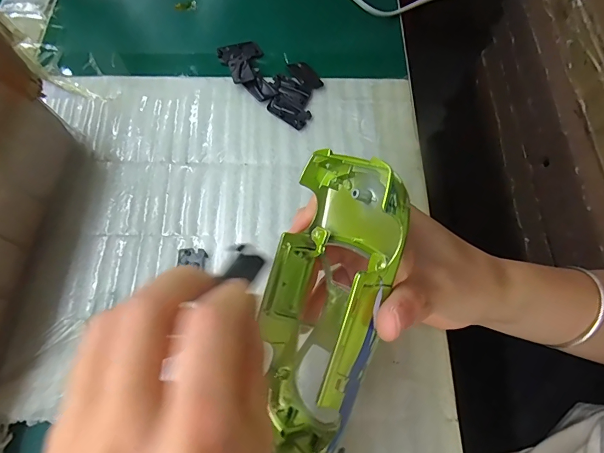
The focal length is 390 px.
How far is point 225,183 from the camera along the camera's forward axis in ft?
0.883

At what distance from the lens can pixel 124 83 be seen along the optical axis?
0.303 meters

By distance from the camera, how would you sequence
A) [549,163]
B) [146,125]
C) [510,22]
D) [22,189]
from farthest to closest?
[510,22]
[549,163]
[146,125]
[22,189]

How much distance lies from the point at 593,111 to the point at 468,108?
416 millimetres

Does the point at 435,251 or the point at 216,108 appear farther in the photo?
the point at 216,108

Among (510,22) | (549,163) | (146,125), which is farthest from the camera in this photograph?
(510,22)

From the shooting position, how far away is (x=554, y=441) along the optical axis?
31.2cm

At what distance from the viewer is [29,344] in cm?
22.7

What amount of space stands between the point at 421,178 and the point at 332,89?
98 mm

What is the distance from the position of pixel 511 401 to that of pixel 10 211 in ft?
1.310

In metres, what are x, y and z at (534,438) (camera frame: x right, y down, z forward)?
(0.191, 0.175, 0.324)

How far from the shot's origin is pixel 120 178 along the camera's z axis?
268mm

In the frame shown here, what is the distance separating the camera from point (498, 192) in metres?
0.823

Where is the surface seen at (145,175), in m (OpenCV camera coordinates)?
(-0.107, -0.035, 0.270)

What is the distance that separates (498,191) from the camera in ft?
2.701

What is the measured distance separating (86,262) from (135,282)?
0.036m

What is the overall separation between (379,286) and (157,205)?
17.4cm

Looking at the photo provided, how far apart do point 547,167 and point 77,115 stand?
0.654 meters

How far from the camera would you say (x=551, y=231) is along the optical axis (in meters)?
0.607

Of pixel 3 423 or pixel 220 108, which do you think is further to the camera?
pixel 220 108

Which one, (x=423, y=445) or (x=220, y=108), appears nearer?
(x=423, y=445)

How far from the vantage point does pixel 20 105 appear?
216 mm

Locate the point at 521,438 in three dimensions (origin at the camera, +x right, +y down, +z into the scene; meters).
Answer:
(0.182, 0.176, 0.327)
